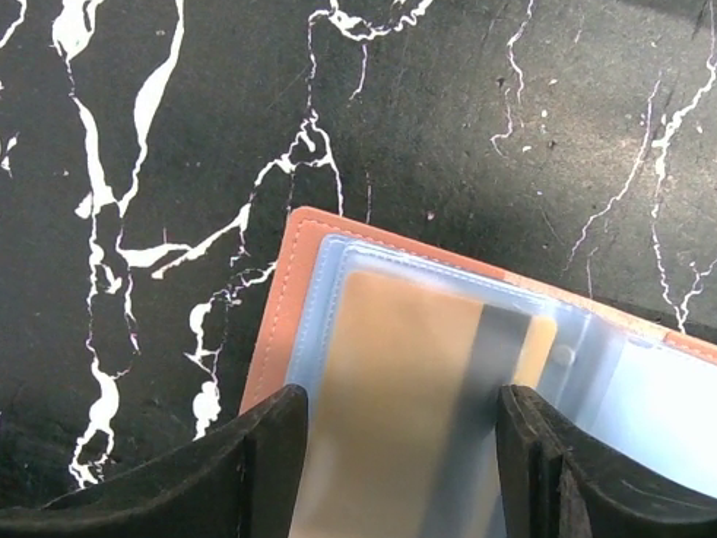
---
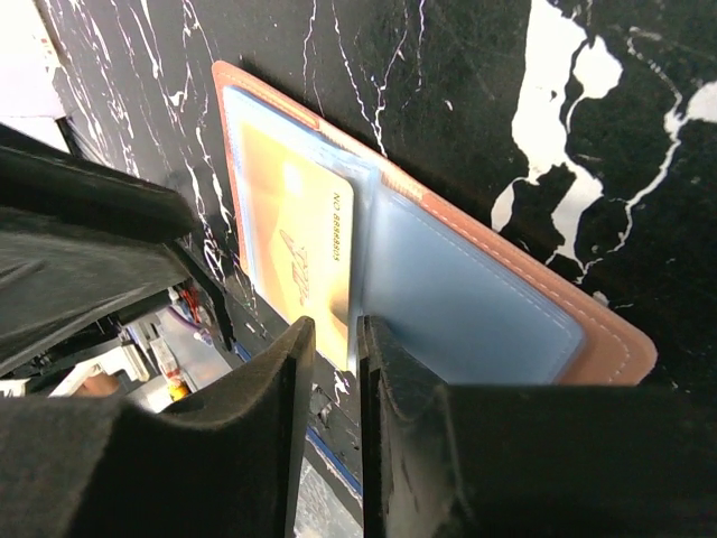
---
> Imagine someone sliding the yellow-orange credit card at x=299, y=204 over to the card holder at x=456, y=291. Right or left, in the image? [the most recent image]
Right.
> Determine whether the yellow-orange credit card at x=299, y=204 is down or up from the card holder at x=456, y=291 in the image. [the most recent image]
Up.
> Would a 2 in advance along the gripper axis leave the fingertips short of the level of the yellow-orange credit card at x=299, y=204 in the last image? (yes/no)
No.
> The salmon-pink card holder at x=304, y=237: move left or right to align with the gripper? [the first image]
Right.
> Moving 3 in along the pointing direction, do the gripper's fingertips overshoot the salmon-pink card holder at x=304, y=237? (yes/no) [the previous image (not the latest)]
Yes.
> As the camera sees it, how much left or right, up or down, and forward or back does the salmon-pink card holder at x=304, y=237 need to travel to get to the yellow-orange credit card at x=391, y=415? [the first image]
Right: 0.9 in, down: 1.9 in and forward: 0.0 in.
